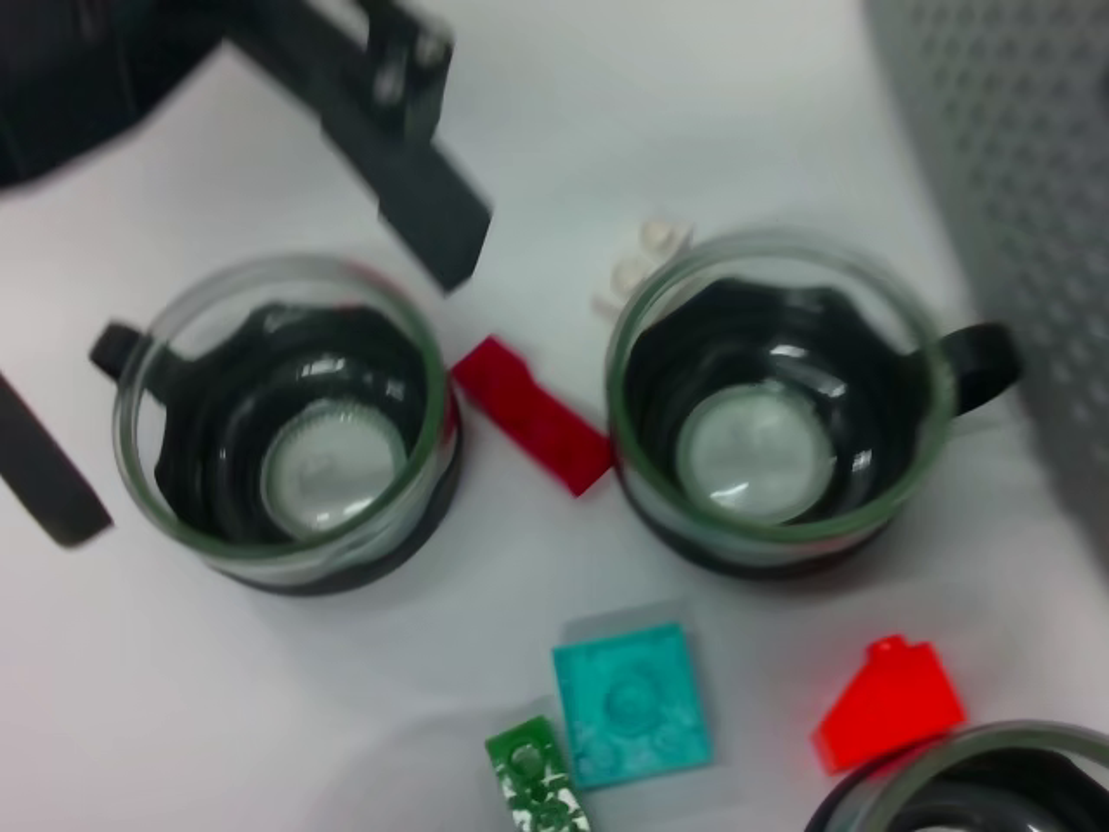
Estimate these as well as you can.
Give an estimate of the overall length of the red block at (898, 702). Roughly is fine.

Taking its longest dimension, the red block at (898, 702) measures about 0.03 m.

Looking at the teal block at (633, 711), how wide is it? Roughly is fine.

To fit around the teal block at (633, 711), the fingers should spread 0.03 m.

